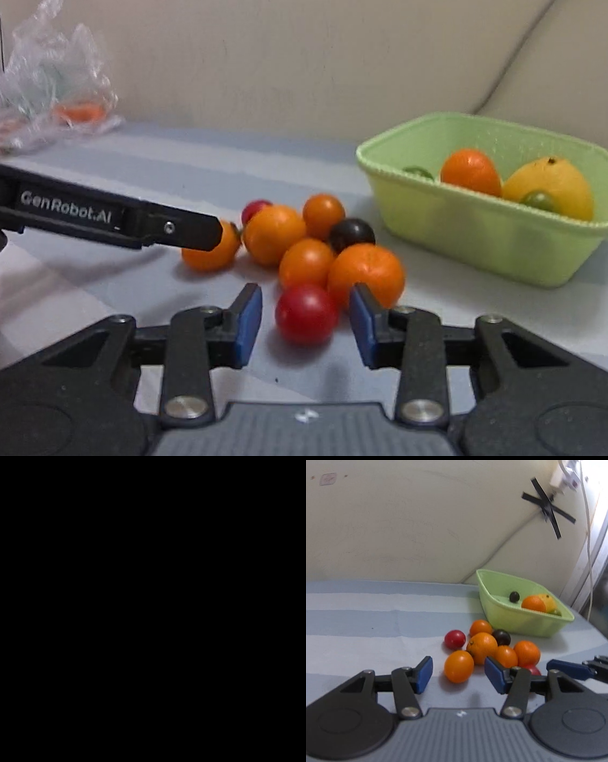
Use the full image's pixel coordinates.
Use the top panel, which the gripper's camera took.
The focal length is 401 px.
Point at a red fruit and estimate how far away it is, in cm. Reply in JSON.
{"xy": [306, 314], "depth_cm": 17.2}
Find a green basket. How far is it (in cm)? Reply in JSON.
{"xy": [491, 240], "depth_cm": 19.8}
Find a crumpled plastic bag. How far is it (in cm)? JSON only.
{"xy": [51, 84], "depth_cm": 50.3}
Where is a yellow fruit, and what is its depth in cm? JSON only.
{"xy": [550, 186], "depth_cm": 19.4}
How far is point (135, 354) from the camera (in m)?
0.08
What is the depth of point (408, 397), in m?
0.06
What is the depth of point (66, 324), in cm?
19.5
